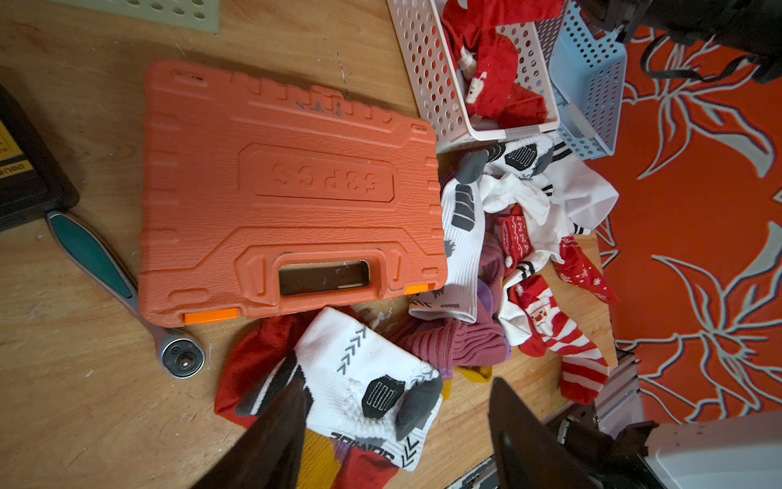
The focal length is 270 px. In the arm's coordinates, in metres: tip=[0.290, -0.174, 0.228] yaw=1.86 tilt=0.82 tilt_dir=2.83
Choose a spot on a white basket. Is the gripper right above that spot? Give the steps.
White basket: pixel (425, 75)
Going straight down, the gripper lands at: (291, 327)
Gap right in the image ~ 0.143 m
Gap up in the image ~ 0.287 m
Image right, in the arm's axes = (cos(yaw), sin(yaw)) = (cos(1.86), sin(1.86)) = (-0.285, 0.958)
Image up, in the arm's axes = (-sin(yaw), cos(yaw)) = (-0.958, -0.285)
Move = gap right * image right + gap up * image up = 0.143 * (-0.285, 0.958) + 0.287 * (-0.958, -0.285) = (-0.316, 0.055) m
New position = tip + move = (0.290, -0.174) + (-0.316, 0.055) = (-0.026, -0.119) m
Distance to move = sqrt((-0.316)**2 + 0.055**2) = 0.321 m
Lined up (within 0.02 m)? 0.321 >= 0.02, so no
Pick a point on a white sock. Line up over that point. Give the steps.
White sock: pixel (452, 301)
Going straight down, the gripper lands at: (291, 327)
Gap right in the image ~ 0.182 m
Gap up in the image ~ 0.020 m
Image right, in the arm's axes = (cos(yaw), sin(yaw)) = (cos(1.86), sin(1.86)) = (-0.285, 0.958)
Image up, in the arm's axes = (-sin(yaw), cos(yaw)) = (-0.958, -0.285)
Move = gap right * image right + gap up * image up = 0.182 * (-0.285, 0.958) + 0.020 * (-0.958, -0.285) = (-0.071, 0.169) m
New position = tip + move = (0.290, -0.174) + (-0.071, 0.169) = (0.219, -0.005) m
Distance to move = sqrt((-0.071)**2 + 0.169**2) = 0.183 m
Lined up before moving (within 0.02 m)? 0.183 >= 0.02, so no
